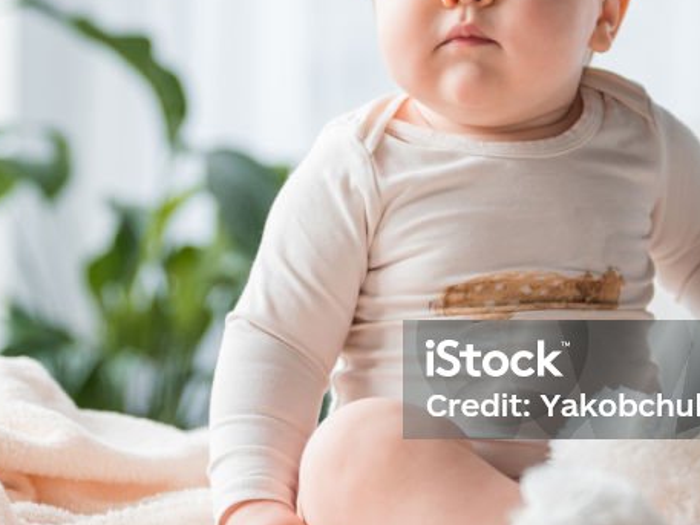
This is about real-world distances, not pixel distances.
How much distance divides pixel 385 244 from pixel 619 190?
169 millimetres

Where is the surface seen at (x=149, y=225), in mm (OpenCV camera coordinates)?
(-311, -57, 2281)

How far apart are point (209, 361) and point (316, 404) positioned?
188 centimetres

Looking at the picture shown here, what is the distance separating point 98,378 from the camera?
7.53ft

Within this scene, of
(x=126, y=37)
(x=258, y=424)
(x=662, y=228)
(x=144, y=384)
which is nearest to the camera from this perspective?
(x=258, y=424)

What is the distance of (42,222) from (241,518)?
208 centimetres

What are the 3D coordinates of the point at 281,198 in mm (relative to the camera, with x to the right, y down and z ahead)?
(-47, -43, 1000)

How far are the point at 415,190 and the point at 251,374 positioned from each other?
0.16 m

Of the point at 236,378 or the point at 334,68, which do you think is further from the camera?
the point at 334,68

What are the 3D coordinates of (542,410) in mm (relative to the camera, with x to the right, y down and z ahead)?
(115, 89, 905)

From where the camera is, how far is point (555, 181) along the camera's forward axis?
98cm

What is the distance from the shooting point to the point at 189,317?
238cm

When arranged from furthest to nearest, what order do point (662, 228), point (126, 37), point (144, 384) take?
point (144, 384) → point (126, 37) → point (662, 228)

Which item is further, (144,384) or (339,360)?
(144,384)

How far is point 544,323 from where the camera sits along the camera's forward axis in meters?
0.93

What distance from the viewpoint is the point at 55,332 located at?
231cm

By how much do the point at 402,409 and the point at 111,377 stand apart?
1.60 m

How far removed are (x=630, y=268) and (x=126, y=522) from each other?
0.37 m

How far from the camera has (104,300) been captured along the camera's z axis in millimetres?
2377

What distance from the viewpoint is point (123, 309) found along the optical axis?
7.76ft

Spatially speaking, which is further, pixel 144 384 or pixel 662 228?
pixel 144 384

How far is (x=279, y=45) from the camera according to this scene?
2.80 m

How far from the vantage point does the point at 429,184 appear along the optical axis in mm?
965
